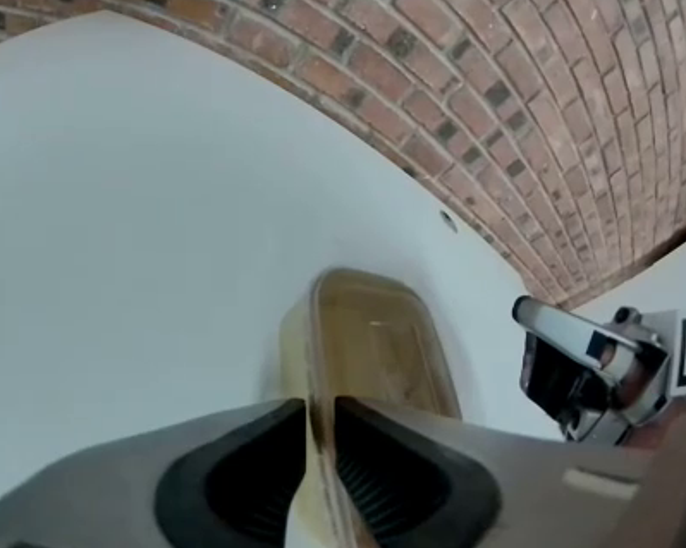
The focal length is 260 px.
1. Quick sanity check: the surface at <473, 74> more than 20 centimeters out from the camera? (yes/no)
Yes.
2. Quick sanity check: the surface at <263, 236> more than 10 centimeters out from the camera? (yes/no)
Yes.
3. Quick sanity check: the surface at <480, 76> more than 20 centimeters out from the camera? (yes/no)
Yes.
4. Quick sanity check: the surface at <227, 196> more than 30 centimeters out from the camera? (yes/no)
No.
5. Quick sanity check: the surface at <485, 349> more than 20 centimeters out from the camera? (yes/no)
Yes.
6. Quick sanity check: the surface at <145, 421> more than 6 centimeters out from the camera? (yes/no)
Yes.
